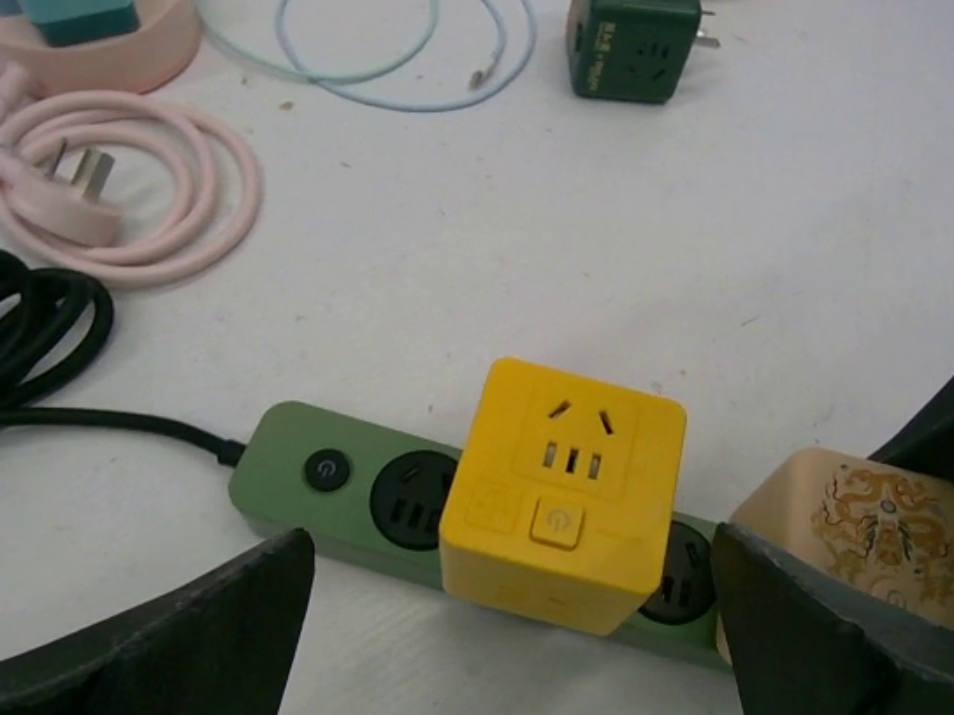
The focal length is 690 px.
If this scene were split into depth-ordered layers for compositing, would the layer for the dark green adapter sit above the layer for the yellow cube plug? no
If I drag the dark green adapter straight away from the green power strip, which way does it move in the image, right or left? right
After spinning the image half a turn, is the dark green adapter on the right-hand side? no
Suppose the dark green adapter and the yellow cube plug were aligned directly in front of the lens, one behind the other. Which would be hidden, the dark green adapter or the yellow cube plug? the dark green adapter
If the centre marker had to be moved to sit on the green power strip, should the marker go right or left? left
